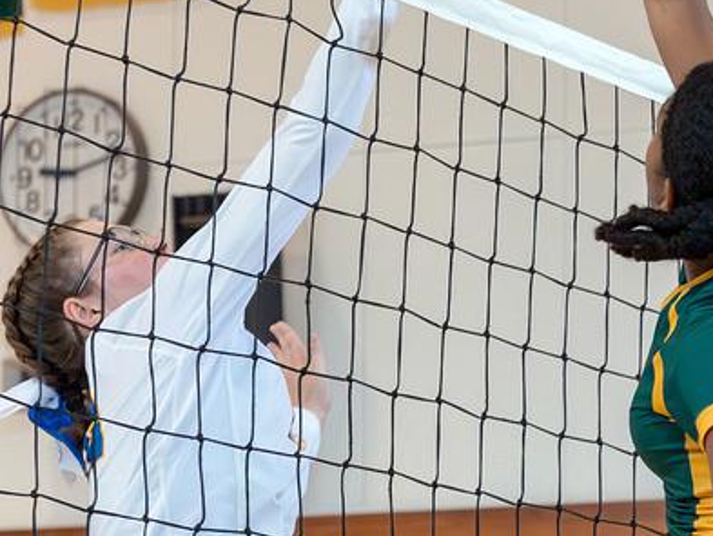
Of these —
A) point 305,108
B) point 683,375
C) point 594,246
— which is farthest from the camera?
point 594,246

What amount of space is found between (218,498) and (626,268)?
4.14 meters

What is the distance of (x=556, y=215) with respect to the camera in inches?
306

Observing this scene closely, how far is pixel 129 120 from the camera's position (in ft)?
27.4

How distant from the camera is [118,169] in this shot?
840 cm

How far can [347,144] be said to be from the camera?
3597mm

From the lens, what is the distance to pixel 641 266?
7.58m

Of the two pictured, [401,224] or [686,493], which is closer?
[686,493]

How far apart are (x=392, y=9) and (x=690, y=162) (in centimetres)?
134

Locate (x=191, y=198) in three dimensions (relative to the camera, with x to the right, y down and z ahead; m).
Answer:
(-0.61, -0.26, 7.97)

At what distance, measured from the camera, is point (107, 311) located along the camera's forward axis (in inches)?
155

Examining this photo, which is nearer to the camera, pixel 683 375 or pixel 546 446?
pixel 683 375

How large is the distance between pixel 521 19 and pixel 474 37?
14.1 ft

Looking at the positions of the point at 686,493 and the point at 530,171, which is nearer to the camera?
the point at 686,493

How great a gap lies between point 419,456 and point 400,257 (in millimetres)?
757

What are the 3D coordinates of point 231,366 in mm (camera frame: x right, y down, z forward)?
(-219, 172, 3763)

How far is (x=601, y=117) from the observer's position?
769cm

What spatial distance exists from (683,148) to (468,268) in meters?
5.65

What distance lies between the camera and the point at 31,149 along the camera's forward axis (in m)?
8.52

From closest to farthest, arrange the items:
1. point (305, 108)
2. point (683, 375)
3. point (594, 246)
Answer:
point (683, 375) < point (305, 108) < point (594, 246)

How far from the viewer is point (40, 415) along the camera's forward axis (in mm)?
4009

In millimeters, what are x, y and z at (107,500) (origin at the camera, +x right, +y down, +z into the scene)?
(-436, 408, 3796)

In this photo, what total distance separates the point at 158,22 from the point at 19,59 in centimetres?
68
